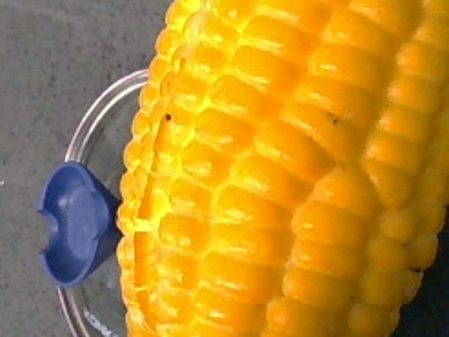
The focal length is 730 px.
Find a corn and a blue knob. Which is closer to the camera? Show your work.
Corn: pixel (306, 104), depth ~ 8.1 cm
Blue knob: pixel (79, 206), depth ~ 34.5 cm
Depths: 8.1 < 34.5
Answer: corn
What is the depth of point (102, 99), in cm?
41.7
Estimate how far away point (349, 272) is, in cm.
7.8
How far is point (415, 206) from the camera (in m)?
0.08
